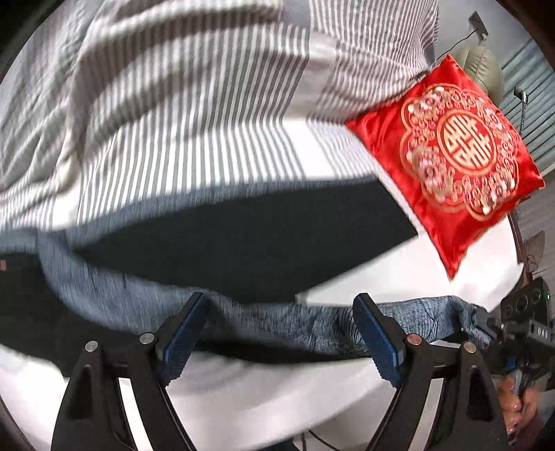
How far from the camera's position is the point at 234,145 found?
0.315 metres

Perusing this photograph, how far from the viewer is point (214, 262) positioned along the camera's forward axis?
0.231 metres

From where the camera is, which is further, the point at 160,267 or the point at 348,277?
the point at 348,277

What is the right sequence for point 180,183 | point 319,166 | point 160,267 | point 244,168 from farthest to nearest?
1. point 319,166
2. point 244,168
3. point 180,183
4. point 160,267

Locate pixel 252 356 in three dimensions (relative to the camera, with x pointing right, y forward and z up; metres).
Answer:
(-0.028, 0.195, -0.124)

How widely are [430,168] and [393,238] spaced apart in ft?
0.569

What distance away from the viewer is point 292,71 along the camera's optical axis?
27.4 centimetres

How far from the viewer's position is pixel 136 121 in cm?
23.8

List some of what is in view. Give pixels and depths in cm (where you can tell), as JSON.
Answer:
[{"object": "grey-and-white striped quilt", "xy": [180, 115], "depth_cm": 26.4}, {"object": "blue-grey patterned hem band", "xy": [168, 297]}]

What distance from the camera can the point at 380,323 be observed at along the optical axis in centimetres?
8.1

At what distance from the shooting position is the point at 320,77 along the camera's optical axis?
297 millimetres

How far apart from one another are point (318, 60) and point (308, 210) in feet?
0.857

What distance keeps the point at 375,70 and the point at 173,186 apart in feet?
1.454

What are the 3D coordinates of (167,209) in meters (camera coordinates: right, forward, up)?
(-0.139, 0.240, 0.033)

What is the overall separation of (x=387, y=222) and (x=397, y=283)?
105 millimetres

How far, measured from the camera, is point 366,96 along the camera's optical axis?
356 millimetres

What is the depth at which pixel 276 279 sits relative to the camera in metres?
0.241
